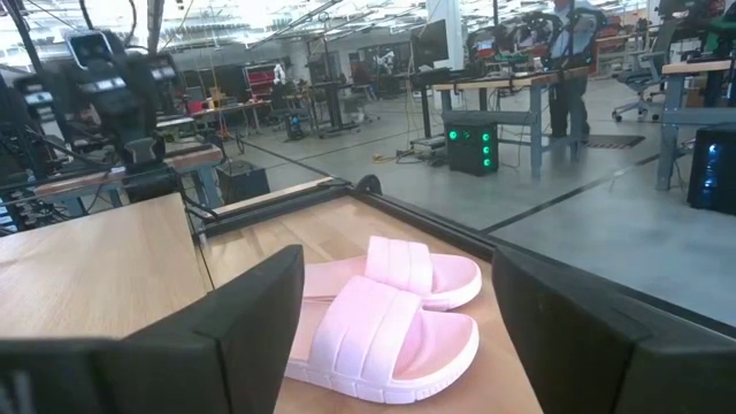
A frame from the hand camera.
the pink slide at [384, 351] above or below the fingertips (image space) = below
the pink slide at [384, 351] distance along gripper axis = 5.4 in
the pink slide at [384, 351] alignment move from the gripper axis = right: 0.1 in and down: 6.1 in
